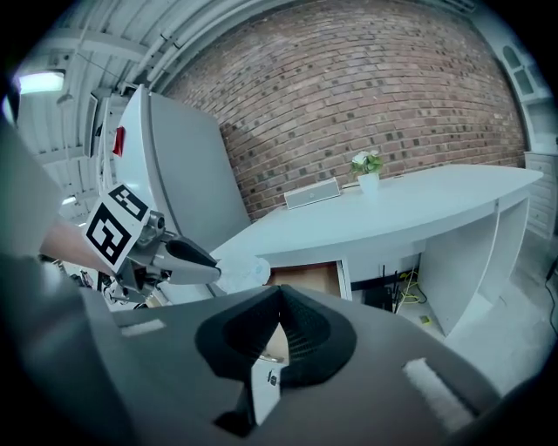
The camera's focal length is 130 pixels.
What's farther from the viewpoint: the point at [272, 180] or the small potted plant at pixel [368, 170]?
point at [272, 180]
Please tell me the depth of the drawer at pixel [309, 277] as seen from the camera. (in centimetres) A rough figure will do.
42
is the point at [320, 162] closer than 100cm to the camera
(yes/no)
yes
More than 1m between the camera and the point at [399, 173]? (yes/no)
no
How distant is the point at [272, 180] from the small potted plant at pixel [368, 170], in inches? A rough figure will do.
23
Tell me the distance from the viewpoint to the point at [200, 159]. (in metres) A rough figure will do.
0.56
